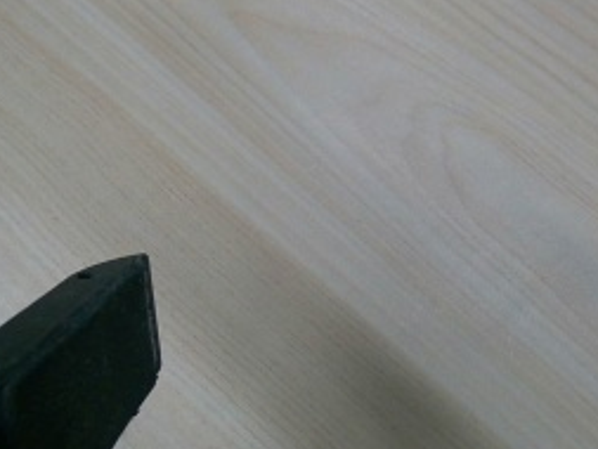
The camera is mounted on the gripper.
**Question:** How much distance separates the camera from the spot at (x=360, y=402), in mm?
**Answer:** 149 mm

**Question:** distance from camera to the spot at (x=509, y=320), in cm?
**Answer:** 15.3 cm

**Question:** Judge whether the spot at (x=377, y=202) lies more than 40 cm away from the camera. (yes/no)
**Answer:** no

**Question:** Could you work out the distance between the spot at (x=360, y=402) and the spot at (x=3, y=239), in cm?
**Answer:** 12.0 cm

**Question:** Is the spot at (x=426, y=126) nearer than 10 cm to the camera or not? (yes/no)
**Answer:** no

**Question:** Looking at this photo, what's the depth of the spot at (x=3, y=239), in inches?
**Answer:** 6.6 in

